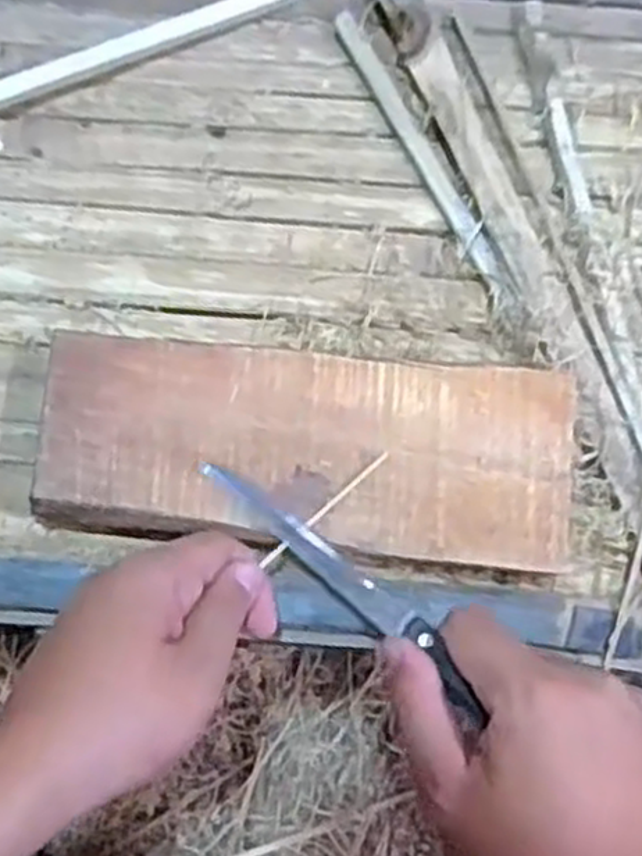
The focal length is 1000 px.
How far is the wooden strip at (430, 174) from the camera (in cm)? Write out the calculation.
Edge pixels: (340, 12), (505, 293)
Physical size ≈ 15.4 cm
Size in the image = √((505 - 340)² + (293 - 12)²) = 326 px
Distance = focal length · physical size / size in the image = 1000 · 15.4 / 326 = 47.2 cm
